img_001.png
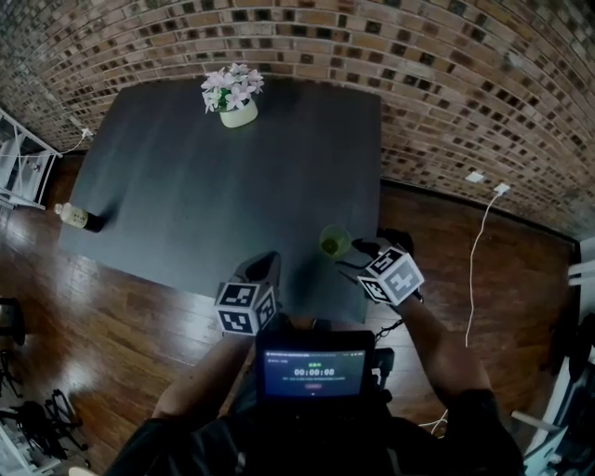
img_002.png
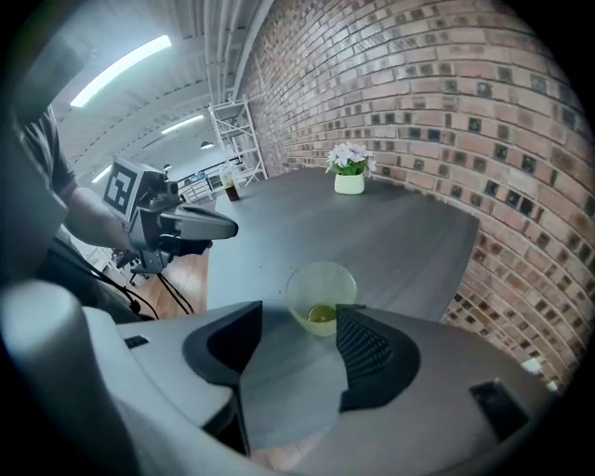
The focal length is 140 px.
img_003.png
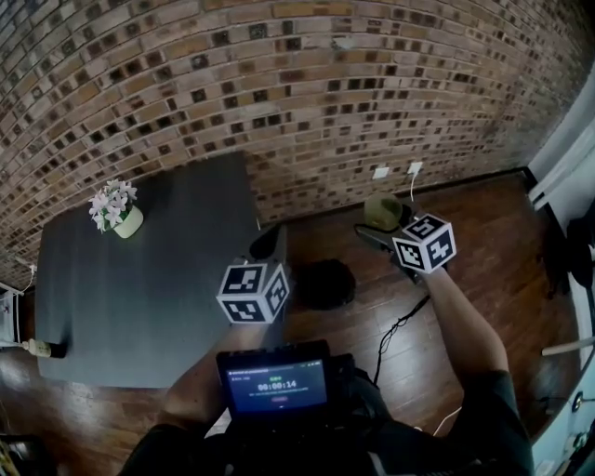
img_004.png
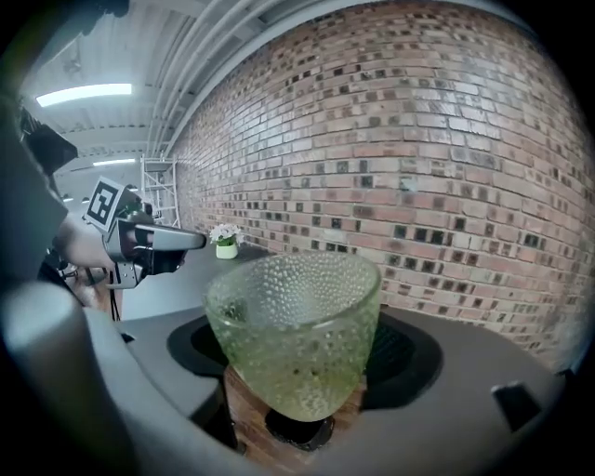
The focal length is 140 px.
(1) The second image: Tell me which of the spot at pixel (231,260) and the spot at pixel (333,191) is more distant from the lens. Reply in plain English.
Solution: The spot at pixel (333,191) is farther.
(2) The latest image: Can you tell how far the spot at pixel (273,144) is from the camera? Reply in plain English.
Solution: 69.6 cm, roughly.
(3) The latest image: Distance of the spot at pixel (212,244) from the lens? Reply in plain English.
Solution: Roughly 101.5 cm from the viewpoint.
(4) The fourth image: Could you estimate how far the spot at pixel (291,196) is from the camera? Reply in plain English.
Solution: Roughly 70.8 cm from the viewpoint.
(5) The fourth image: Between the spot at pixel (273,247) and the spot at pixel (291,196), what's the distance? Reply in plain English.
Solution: Approximately 34.1 cm.
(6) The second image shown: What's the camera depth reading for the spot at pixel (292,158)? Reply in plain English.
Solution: Estimated at 137.6 cm.
